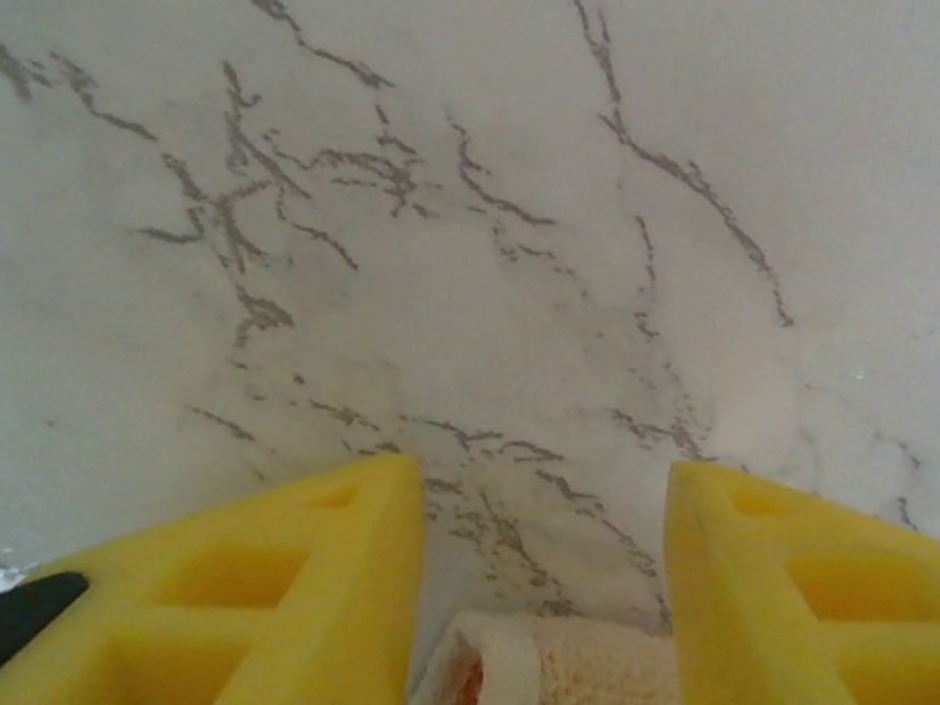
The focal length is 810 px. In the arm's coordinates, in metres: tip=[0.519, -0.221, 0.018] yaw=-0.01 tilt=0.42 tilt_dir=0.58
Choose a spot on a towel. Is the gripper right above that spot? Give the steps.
Towel: at (511, 679)
Where the gripper would land: (539, 488)
Gap right in the image ≈ -0.008 m
Gap up in the image ≈ -0.014 m
Image right, in the arm's axes = (cos(yaw), sin(yaw)) = (cos(-0.01), sin(-0.01)) = (1.000, -0.010)
Image up, in the arm's axes = (-sin(yaw), cos(yaw)) = (0.010, 1.000)
Move = gap right × image right + gap up × image up = -0.008 × (1.000, -0.010) + (-0.014) × (0.010, 1.000) = (-0.008, -0.014) m
Target = tip + move = (0.519, -0.221) + (-0.008, -0.014) = (0.511, -0.235) m
Length of the move = √((-0.008)² + (-0.014)²) = 0.016 m
Lined up (within 0.02 m)? 0.016 < 0.02, so yes
